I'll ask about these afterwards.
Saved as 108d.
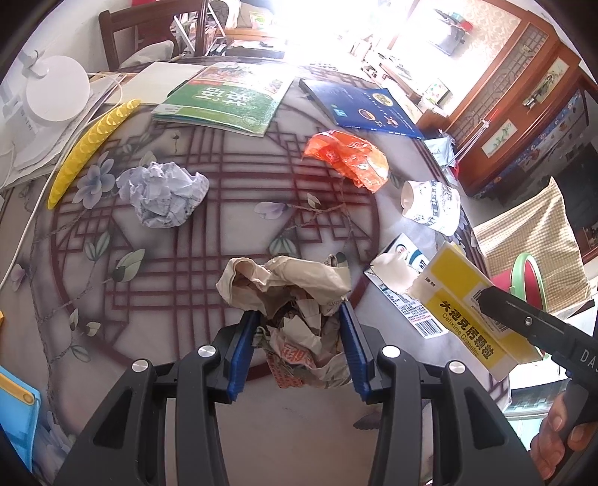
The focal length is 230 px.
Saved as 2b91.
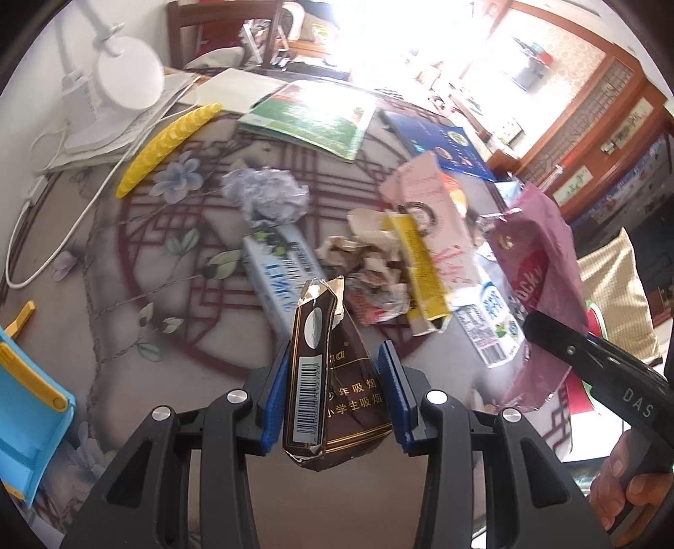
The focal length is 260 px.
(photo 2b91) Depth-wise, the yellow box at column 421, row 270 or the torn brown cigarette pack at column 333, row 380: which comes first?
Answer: The torn brown cigarette pack.
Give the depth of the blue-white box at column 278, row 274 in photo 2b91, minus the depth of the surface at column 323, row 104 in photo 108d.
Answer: -161 millimetres.
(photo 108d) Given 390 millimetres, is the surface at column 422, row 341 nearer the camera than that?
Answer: Yes.
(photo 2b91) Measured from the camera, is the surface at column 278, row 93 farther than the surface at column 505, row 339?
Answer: Yes.
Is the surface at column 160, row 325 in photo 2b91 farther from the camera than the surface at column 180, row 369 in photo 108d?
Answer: Yes.
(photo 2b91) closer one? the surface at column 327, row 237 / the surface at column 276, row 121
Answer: The surface at column 327, row 237.
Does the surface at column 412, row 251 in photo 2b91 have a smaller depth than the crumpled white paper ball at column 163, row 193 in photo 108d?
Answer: No.
